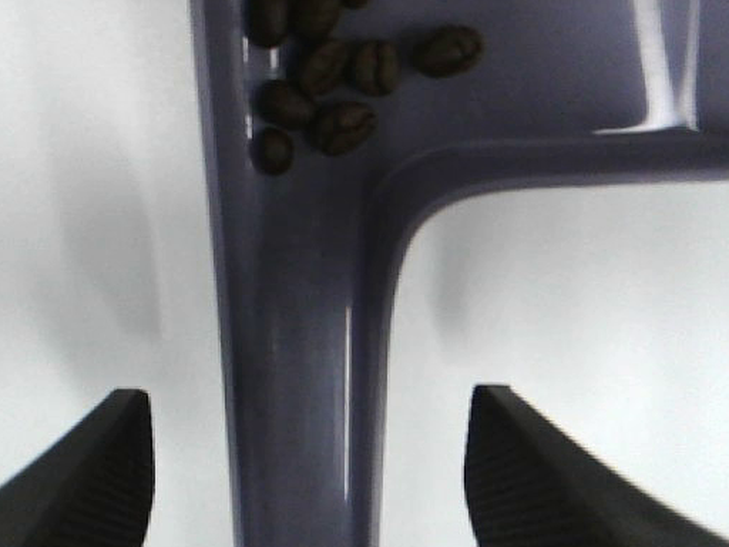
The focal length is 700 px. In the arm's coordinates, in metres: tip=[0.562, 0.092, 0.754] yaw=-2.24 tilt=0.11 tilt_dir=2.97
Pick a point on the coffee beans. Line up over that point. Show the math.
Coffee beans: at (325, 63)
Where the gripper would land: (293, 284)
Gap right in the picture ≈ 0.005 m
Gap up in the picture ≈ 0.053 m
Picture right, in the arm's axes = (cos(yaw), sin(yaw)) = (cos(-2.24), sin(-2.24)) = (-0.620, -0.784)
Picture up, in the arm's axes = (-sin(yaw), cos(yaw)) = (0.784, -0.620)
Move = gap right × picture right + gap up × picture up = 0.005 × (-0.620, -0.784) + 0.053 × (0.784, -0.620) = (0.038, -0.037) m
Target = tip + move = (0.562, 0.092) + (0.038, -0.037) = (0.600, 0.055) m
Distance to move = √(0.038² + (-0.037)²) = 0.053 m
Lined up before the move (within 0.02 m)? 0.053 ≥ 0.02, so no
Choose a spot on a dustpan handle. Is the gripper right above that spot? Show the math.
Dustpan handle: at (295, 412)
Where the gripper would land: (293, 284)
Gap right in the picture ≈ 0.001 m
Gap up in the picture ≈ -0.036 m
Picture right, in the arm's axes = (cos(yaw), sin(yaw)) = (cos(-2.24), sin(-2.24)) = (-0.620, -0.784)
Picture up, in the arm's axes = (-sin(yaw), cos(yaw)) = (0.784, -0.620)
Move = gap right × picture right + gap up × picture up = 0.001 × (-0.620, -0.784) + (-0.036) × (0.784, -0.620) = (-0.029, 0.022) m
Target = tip + move = (0.562, 0.092) + (-0.029, 0.022) = (0.533, 0.114) m
Distance to move = √((-0.029)² + 0.022²) = 0.036 m
Lined up (within 0.02 m)? 0.036 ≥ 0.02, so no
